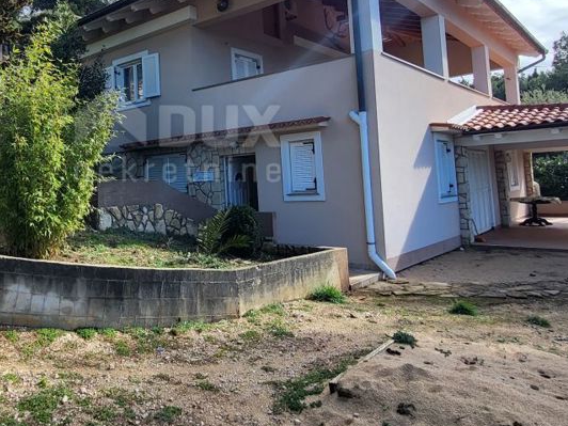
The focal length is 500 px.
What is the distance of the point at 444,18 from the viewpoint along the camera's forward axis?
508 inches

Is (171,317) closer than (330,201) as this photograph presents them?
Yes

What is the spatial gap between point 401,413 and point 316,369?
1044mm

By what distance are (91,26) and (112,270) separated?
9.98 m

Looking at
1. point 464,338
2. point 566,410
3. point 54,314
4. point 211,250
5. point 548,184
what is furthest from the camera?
point 548,184

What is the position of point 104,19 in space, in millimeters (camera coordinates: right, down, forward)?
(-4864, -5228, 12319)

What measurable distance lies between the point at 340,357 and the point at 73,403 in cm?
251

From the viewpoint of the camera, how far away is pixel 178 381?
4460 millimetres

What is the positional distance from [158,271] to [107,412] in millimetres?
2121

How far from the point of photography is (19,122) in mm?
5548

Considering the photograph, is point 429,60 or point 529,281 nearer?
point 529,281

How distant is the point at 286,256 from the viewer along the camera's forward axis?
10.3 meters

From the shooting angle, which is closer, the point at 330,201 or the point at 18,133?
the point at 18,133

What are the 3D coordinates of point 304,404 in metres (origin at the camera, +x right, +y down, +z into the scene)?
(0.08, 1.40, 4.20)

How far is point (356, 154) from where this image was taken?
384 inches

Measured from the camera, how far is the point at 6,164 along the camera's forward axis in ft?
18.3

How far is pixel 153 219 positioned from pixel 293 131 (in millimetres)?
3399

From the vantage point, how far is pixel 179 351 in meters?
5.17

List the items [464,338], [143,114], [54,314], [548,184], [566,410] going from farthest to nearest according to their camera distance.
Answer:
1. [548,184]
2. [143,114]
3. [464,338]
4. [54,314]
5. [566,410]

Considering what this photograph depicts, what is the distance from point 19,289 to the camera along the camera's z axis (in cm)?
489

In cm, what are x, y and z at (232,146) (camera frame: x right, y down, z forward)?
(-126, -156, 1138)

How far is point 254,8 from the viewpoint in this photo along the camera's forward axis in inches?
421

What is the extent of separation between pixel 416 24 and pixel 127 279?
496 inches
